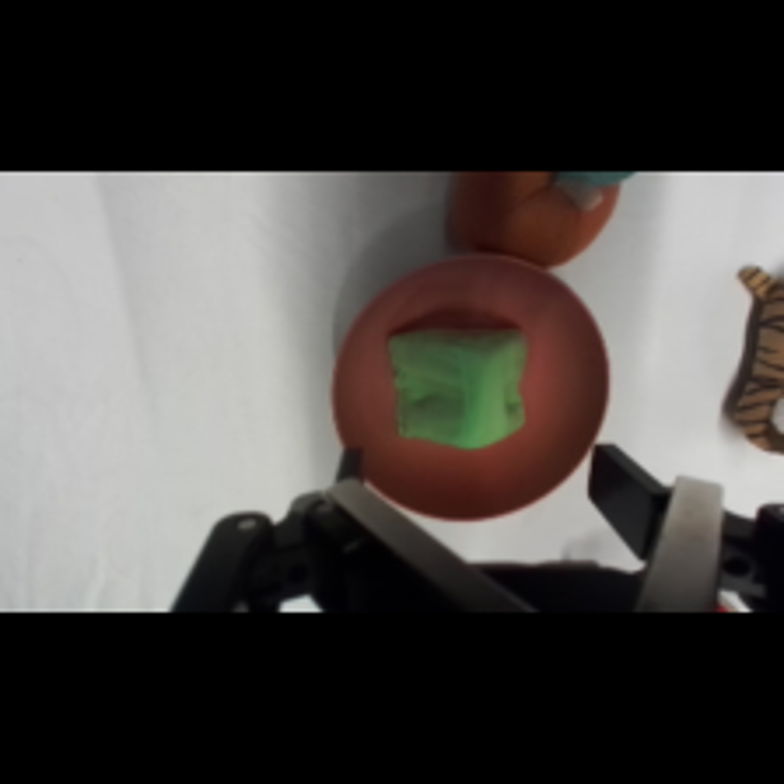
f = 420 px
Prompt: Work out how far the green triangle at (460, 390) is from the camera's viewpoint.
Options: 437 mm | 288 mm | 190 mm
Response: 288 mm

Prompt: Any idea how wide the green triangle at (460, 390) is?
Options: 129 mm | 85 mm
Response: 85 mm

